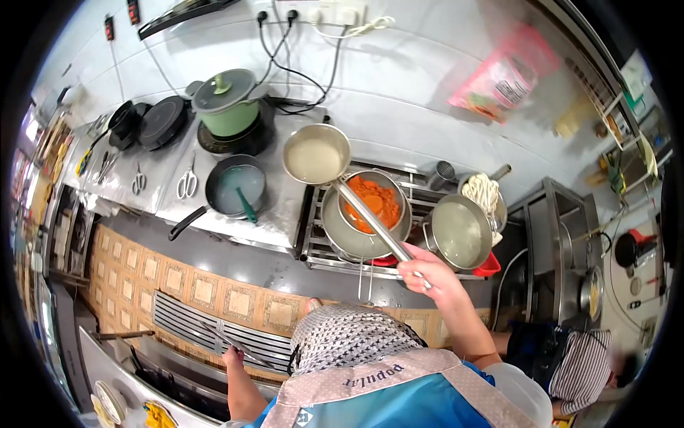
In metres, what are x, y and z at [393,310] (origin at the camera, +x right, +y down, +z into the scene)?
(0.324, 0.653, 1.353)

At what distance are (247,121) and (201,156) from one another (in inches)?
10.06

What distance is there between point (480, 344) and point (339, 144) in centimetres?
52.7

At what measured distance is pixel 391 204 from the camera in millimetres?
905

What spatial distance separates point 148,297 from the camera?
1093 millimetres

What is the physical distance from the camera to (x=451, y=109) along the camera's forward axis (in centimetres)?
71.5

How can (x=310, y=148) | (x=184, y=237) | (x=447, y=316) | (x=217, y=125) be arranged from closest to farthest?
(x=447, y=316)
(x=310, y=148)
(x=217, y=125)
(x=184, y=237)

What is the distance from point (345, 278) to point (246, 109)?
1.151 metres

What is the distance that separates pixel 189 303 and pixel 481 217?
1868 mm

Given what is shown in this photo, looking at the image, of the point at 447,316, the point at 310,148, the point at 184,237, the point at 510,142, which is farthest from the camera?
the point at 184,237

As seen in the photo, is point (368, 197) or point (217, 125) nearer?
point (217, 125)

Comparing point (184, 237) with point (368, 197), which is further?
point (184, 237)

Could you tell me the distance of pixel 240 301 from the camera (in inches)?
49.38

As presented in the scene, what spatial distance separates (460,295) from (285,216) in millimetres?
555

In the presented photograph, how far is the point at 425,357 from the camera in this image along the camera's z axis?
0.226 metres

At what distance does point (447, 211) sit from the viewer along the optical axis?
0.849 metres

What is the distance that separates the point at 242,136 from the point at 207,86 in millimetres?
240

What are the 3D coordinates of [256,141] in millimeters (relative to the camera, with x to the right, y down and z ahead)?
(-329, -263, 731)

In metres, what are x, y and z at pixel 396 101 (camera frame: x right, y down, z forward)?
(0.209, -0.456, 0.796)

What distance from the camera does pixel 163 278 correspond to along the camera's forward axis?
1183 millimetres

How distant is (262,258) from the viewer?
1374 mm

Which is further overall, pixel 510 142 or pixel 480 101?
pixel 510 142

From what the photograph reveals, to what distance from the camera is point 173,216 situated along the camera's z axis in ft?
1.985
